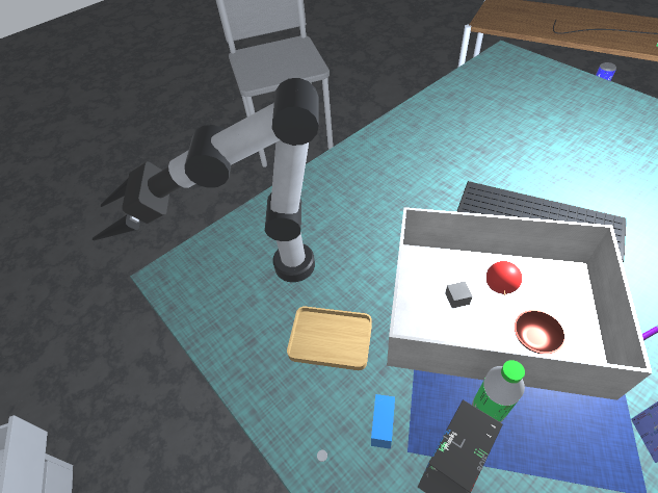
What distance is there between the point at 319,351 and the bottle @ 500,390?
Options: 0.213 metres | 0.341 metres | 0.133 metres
0.341 metres

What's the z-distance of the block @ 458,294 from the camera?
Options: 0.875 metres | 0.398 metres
0.875 metres

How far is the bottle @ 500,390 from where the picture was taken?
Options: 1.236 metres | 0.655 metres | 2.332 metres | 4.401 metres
0.655 metres

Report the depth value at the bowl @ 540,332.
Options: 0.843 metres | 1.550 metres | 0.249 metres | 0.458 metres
0.843 metres

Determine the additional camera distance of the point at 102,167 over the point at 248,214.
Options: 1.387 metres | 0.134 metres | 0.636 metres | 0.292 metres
1.387 metres

